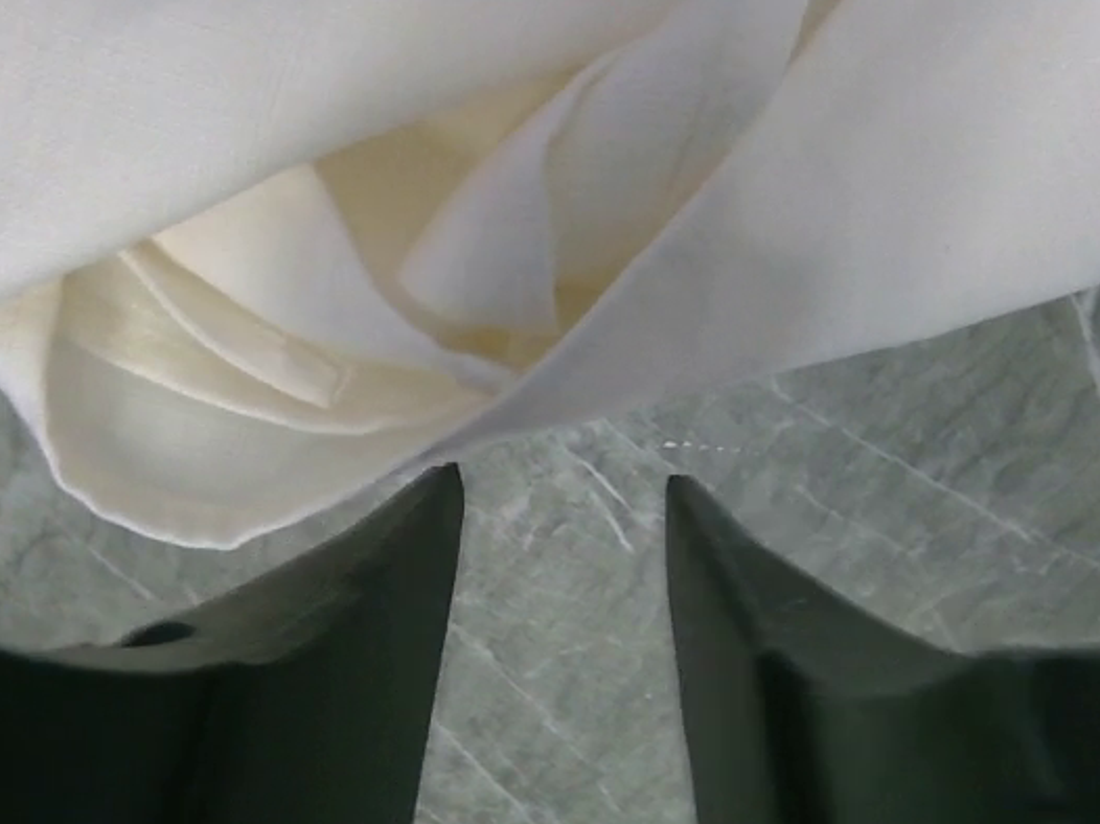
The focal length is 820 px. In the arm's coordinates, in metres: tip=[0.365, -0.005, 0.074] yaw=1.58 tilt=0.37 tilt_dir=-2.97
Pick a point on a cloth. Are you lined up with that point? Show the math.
Cloth: pixel (331, 191)
Going straight down, the gripper lands at: (589, 342)
Gap right in the image ≈ -0.039 m
Gap up in the image ≈ 0.052 m
Image right, in the arm's axes = (cos(yaw), sin(yaw)) = (cos(1.58), sin(1.58)) = (-0.009, 1.000)
Image up, in the arm's axes = (-sin(yaw), cos(yaw)) = (-1.000, -0.009)
Move = gap right × image right + gap up × image up = -0.039 × (-0.009, 1.000) + 0.052 × (-1.000, -0.009) = (-0.052, -0.039) m
Target = tip + move = (0.365, -0.005) + (-0.052, -0.039) = (0.313, -0.044) m
Distance to move = √((-0.052)² + (-0.039)²) = 0.065 m
Lined up (within 0.02 m)? 0.065 ≥ 0.02, so no
